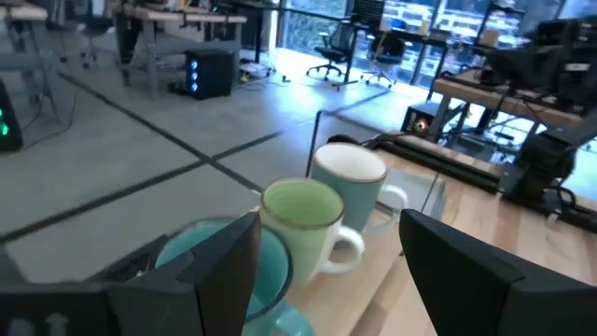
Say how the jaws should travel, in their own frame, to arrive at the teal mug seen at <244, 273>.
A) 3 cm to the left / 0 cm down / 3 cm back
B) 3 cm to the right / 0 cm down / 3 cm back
A
